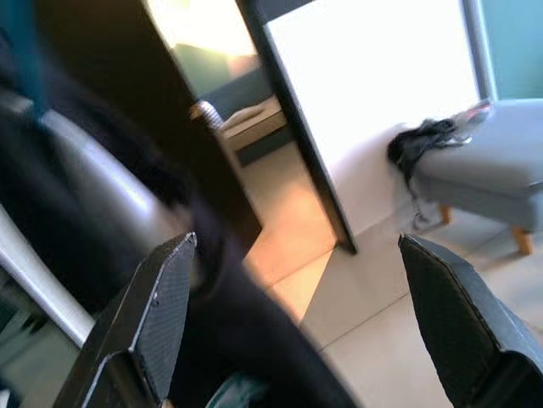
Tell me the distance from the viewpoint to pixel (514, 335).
It's roughly 6.7 centimeters from the lens.

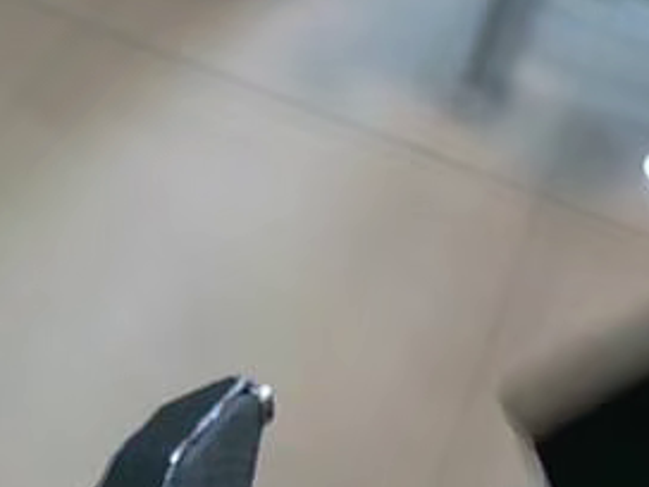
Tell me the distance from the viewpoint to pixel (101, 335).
It's roughly 89.0 centimeters from the lens.

